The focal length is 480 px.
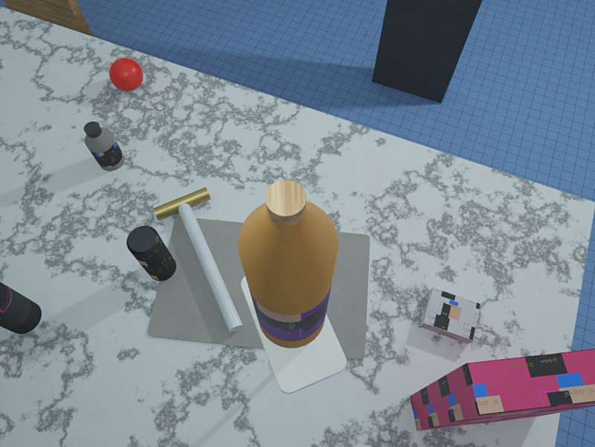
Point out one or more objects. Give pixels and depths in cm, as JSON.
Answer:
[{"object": "box", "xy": [451, 315], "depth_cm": 84.2}, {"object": "hammer", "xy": [202, 250], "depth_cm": 89.7}, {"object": "bottle", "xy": [103, 147], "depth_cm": 93.9}]

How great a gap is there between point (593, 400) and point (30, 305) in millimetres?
845

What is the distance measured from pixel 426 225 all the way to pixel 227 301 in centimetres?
41.3

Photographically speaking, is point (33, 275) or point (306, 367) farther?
point (33, 275)

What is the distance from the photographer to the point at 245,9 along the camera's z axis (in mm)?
2319

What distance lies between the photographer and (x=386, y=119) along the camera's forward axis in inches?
79.78

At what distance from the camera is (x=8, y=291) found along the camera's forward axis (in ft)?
2.55

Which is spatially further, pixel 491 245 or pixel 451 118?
pixel 451 118

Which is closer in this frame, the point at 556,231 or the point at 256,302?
the point at 256,302

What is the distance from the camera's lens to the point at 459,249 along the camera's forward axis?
0.93 m

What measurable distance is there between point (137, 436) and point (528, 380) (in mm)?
598

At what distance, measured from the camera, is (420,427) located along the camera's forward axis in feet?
2.50

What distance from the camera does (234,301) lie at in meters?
0.88

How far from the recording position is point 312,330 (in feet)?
1.84

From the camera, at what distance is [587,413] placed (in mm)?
1519

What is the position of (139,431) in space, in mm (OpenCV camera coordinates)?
(-258, 339, 787)

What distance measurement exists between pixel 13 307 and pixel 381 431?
0.63 metres

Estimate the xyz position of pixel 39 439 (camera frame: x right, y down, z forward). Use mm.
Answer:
(-419, 349, 783)
